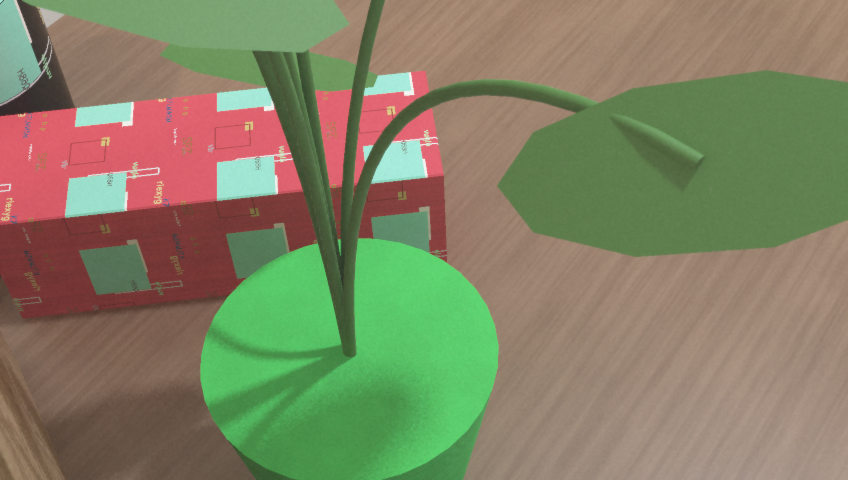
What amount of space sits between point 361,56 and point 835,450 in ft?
1.056

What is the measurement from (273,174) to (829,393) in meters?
0.287

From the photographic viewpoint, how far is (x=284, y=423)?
0.441 meters

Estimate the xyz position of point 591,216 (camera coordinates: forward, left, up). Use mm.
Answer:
(251, -36, 5)

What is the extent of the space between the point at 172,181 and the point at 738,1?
0.394m

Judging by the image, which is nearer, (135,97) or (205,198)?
(205,198)

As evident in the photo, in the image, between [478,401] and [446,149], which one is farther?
[446,149]

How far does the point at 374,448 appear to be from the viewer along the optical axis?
1.419 ft

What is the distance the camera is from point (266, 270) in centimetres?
49.0

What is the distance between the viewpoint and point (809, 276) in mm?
609

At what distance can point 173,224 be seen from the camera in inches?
22.43

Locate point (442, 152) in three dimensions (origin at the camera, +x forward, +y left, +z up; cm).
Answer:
(67.8, -1.1, 5.0)

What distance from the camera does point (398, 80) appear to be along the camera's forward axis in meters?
0.610

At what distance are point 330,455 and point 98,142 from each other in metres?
0.240

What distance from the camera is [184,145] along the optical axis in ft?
1.919

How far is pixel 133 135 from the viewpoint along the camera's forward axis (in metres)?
0.591

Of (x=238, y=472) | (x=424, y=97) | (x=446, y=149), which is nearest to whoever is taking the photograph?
(x=424, y=97)
